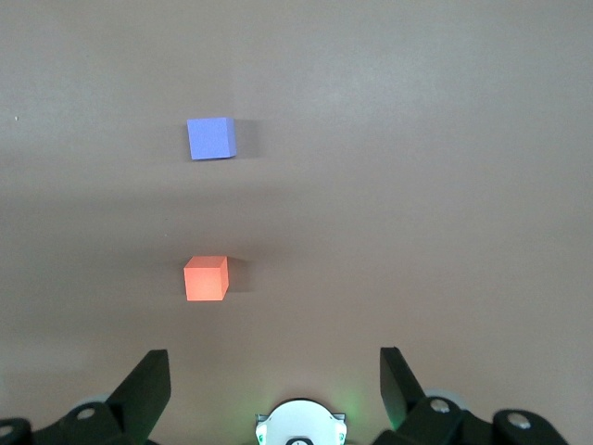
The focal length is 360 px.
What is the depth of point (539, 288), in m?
0.66
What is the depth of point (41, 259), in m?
0.66
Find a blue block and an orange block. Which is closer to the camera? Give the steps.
Blue block: pixel (213, 133), depth ≈ 54.5 cm
Orange block: pixel (207, 273), depth ≈ 60.5 cm
Depths: 54.5 < 60.5
Closer to the camera: blue block
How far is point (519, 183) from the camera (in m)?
0.61
